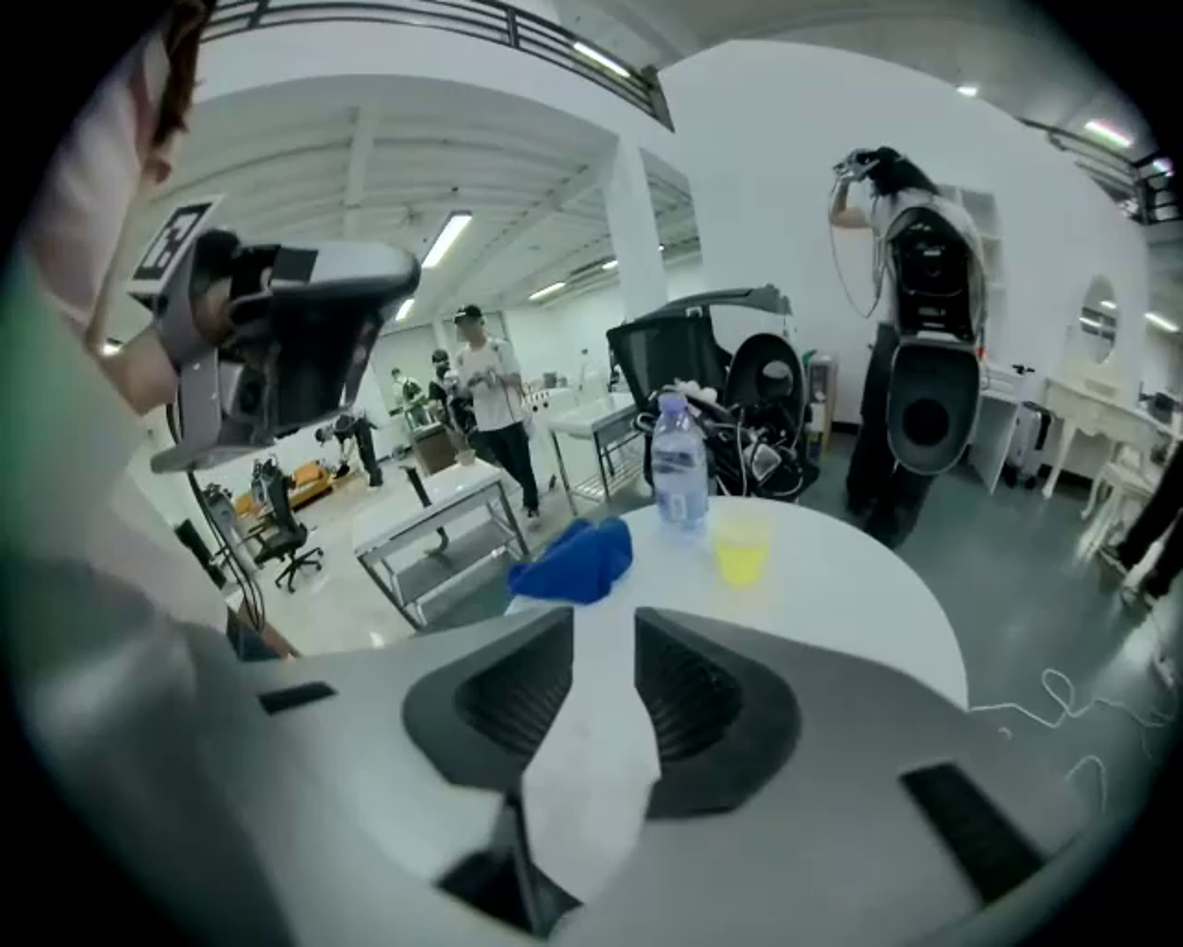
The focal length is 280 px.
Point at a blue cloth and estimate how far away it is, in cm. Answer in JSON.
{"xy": [577, 561], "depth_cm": 30.5}
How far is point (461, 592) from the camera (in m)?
1.32
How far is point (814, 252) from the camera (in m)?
1.37
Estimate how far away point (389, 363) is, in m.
4.46
